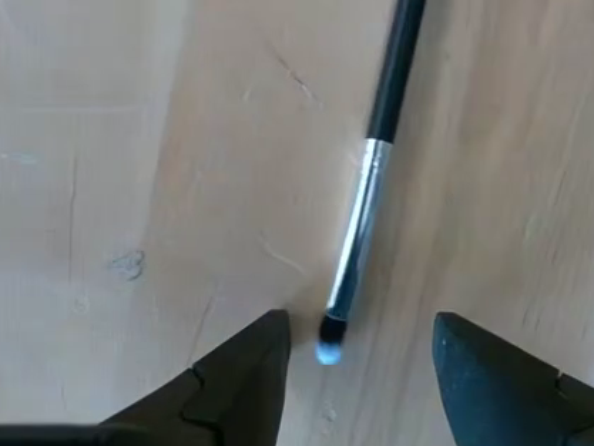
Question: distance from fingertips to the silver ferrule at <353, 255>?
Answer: 0.9 in.

